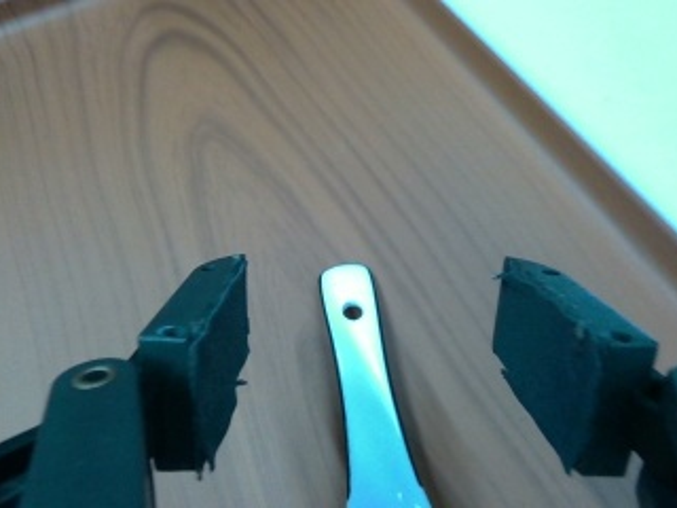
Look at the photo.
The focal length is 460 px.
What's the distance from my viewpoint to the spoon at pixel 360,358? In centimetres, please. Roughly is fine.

13

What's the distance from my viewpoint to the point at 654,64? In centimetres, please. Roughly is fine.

20

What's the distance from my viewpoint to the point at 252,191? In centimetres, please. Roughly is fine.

18

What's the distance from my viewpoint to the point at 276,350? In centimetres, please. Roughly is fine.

15

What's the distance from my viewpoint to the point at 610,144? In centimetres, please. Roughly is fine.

18

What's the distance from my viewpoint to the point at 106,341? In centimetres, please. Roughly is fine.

15

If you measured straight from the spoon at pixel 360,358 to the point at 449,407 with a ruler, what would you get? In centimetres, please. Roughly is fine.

3

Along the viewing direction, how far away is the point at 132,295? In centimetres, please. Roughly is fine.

16

